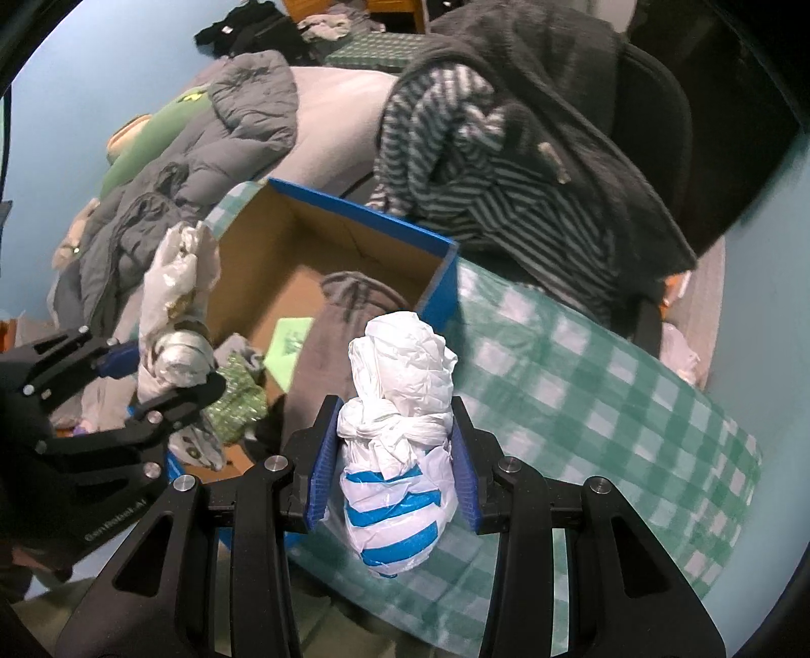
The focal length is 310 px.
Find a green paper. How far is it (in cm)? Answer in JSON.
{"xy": [291, 332], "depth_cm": 34.8}
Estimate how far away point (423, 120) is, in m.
0.362
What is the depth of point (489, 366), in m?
0.297
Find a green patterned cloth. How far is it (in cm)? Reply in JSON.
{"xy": [569, 398], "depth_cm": 26.9}
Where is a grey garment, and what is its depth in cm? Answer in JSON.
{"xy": [358, 298], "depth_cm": 28.2}
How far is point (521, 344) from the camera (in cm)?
29.7
